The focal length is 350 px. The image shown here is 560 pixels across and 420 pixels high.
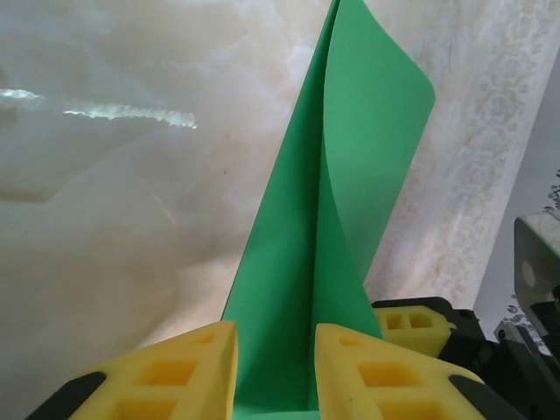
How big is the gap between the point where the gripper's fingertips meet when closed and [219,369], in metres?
0.027

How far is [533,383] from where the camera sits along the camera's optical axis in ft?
0.370

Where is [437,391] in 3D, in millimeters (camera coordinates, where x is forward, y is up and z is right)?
(59, -31, 28)

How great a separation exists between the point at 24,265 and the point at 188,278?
0.133 feet

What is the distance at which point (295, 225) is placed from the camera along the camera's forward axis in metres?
0.123

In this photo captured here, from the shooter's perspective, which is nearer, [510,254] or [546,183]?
[546,183]

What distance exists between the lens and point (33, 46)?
5.8 centimetres

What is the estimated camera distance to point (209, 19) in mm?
79

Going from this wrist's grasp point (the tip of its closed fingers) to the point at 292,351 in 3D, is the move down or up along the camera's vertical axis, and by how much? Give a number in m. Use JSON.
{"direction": "down", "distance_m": 0.018}

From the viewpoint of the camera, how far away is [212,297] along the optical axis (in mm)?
107

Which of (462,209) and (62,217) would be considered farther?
(462,209)

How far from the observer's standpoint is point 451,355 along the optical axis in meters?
0.145

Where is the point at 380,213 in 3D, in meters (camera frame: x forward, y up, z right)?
(0.179, -0.001, 0.055)

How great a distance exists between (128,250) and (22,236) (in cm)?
2.2

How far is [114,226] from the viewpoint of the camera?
7.7 cm

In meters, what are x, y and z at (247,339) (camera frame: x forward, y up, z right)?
(0.118, -0.043, -0.009)

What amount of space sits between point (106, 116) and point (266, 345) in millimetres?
92

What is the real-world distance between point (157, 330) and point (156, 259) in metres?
0.022

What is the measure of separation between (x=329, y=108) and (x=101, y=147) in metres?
0.079

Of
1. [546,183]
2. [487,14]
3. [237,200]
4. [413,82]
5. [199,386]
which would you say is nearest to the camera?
[199,386]

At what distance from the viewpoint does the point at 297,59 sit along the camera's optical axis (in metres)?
0.104

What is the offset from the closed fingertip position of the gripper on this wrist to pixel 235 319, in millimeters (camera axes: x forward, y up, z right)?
(21, -1, -14)

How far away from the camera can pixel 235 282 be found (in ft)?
0.371

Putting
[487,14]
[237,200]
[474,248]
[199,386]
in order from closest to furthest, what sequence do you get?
[199,386], [237,200], [487,14], [474,248]

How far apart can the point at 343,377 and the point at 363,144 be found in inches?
4.14

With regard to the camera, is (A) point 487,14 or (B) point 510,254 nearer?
(A) point 487,14

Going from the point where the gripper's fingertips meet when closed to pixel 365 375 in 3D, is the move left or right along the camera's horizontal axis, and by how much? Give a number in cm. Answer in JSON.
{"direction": "right", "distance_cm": 1.8}
